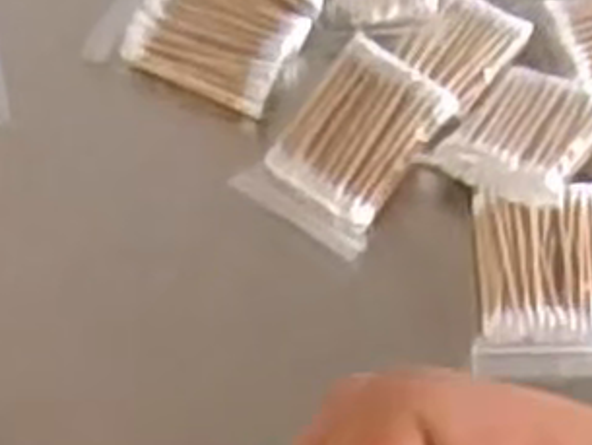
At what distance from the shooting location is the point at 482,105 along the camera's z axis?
69.5 cm

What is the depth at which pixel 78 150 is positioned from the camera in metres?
0.69

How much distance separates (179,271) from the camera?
0.67 m

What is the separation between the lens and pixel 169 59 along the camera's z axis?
0.71 meters

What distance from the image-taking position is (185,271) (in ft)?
2.20

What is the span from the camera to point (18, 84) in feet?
2.32

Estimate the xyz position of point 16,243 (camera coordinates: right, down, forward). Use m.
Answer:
(-0.122, 0.009, 0.669)

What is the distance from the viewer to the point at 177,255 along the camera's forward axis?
674 mm

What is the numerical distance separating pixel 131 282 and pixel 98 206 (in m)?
0.04

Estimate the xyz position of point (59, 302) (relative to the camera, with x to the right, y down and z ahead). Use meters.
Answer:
(-0.102, 0.034, 0.658)

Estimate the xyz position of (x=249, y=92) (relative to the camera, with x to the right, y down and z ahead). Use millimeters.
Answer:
(-21, -59, 703)

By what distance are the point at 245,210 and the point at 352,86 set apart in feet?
0.24

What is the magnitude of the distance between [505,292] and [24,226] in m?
0.21

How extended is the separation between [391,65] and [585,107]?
89 mm

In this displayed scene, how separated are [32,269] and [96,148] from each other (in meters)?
0.07

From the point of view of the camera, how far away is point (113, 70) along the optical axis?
0.71m

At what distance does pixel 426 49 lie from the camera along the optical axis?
28.05 inches

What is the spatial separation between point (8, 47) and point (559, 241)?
26.6 cm
